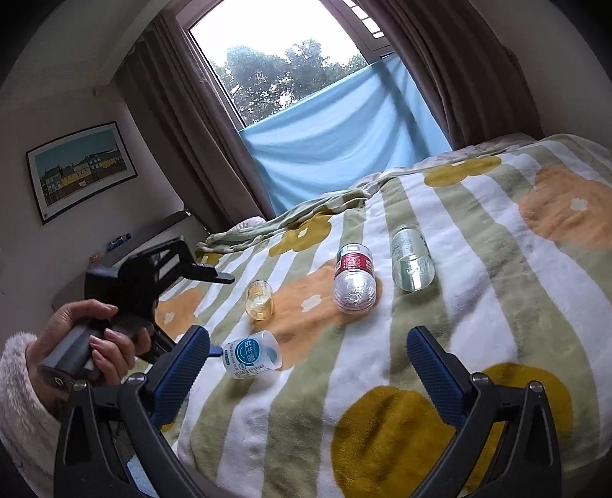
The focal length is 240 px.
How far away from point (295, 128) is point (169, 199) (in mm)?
950

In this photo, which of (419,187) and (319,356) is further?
(419,187)

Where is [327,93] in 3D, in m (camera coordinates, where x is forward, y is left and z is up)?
(1.032, -0.118, 0.908)

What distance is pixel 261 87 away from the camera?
1.124 metres

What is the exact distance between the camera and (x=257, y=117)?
1.228 meters

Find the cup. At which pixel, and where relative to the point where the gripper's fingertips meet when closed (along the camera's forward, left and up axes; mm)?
[252, 354], offset (168, 74, -89)

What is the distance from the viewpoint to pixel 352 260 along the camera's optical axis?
36.0 cm

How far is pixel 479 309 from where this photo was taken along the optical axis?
21.7cm

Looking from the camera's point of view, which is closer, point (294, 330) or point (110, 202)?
point (294, 330)

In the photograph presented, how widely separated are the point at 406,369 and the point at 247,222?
40.29 inches

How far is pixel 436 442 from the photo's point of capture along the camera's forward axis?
0.428 ft

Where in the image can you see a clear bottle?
(411, 257)

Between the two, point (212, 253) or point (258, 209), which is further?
point (258, 209)

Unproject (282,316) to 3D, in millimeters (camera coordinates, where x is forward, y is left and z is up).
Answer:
(445, 45, -106)

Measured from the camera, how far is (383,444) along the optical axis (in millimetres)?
156

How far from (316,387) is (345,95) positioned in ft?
4.261

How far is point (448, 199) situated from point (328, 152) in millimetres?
898

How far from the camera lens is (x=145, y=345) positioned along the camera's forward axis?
18.3cm

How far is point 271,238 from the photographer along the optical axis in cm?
92.6
